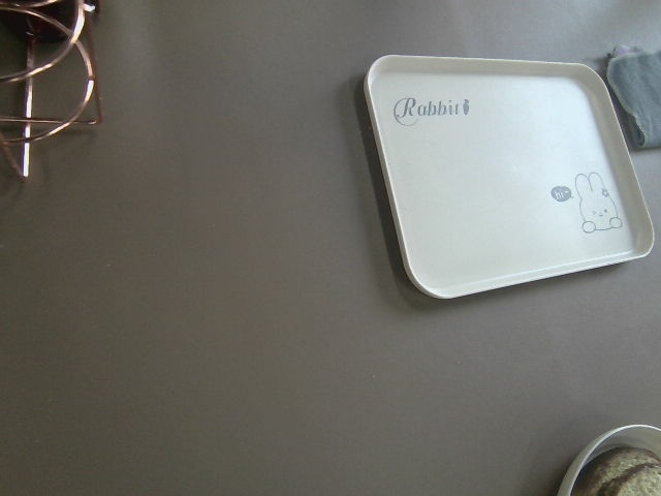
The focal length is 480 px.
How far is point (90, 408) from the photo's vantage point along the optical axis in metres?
0.291

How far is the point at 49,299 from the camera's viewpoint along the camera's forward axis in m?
0.296

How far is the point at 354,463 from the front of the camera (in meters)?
0.343

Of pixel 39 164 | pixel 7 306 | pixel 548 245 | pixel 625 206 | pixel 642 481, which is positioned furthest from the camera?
pixel 625 206

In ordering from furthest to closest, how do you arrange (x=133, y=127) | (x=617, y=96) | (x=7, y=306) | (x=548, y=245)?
(x=617, y=96), (x=548, y=245), (x=133, y=127), (x=7, y=306)

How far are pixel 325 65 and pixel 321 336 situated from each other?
9.11 inches

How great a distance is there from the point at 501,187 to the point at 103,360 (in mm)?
364

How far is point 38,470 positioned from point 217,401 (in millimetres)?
106

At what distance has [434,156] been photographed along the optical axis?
0.434 meters

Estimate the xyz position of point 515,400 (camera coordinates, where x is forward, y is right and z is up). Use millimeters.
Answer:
(407, 157, -127)

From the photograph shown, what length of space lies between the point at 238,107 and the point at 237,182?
6.2cm

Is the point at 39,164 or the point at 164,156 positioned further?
the point at 164,156

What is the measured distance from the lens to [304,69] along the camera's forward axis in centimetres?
40.7

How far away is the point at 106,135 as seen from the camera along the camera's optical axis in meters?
0.333

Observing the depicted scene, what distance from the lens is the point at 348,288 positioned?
37.3cm

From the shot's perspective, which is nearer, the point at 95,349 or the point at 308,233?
the point at 95,349

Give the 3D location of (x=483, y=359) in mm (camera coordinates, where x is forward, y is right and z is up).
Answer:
(404, 129, -91)

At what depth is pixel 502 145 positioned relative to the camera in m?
0.470

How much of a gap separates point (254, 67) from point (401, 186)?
155 mm

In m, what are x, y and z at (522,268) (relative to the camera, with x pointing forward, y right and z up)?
(0.442, 0.176, -0.016)

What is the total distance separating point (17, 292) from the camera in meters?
0.291

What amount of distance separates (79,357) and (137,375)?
0.037 metres

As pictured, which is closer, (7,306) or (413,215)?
(7,306)
